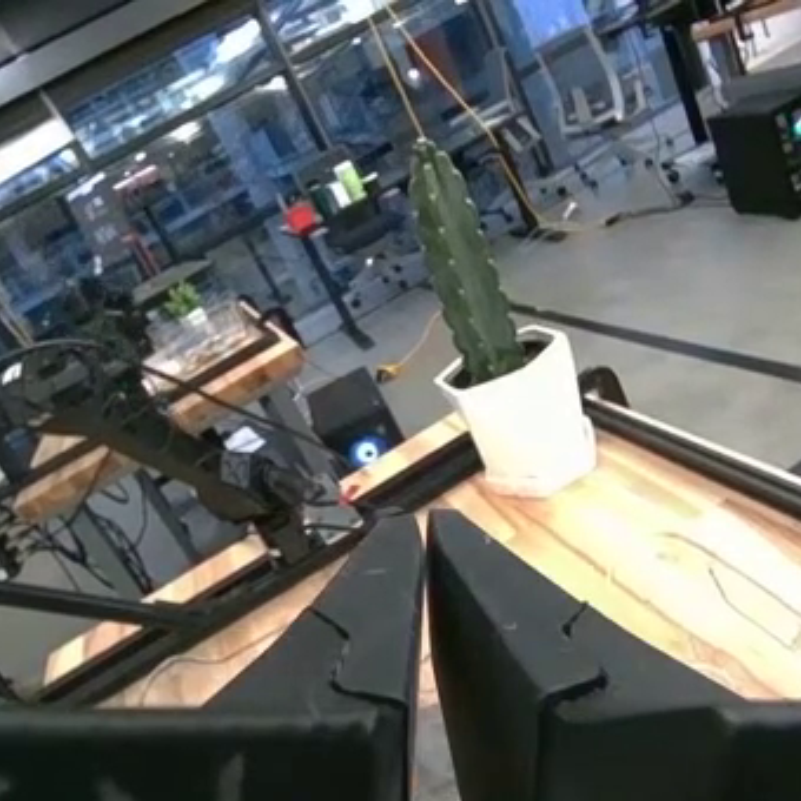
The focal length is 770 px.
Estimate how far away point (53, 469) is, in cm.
187.1
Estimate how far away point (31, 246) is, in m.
4.679
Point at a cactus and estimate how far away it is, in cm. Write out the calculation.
Pixel: (458, 260)
Edges: (418, 143), (497, 375)
Size in the image = √((497 - 418)² + (375 - 143)²) = 245 px
True size ≈ 23.8 cm
Depth = focal length × true size / size in the image = 770 × 23.8 / 245 = 74.8 cm
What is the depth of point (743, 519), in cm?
63.6
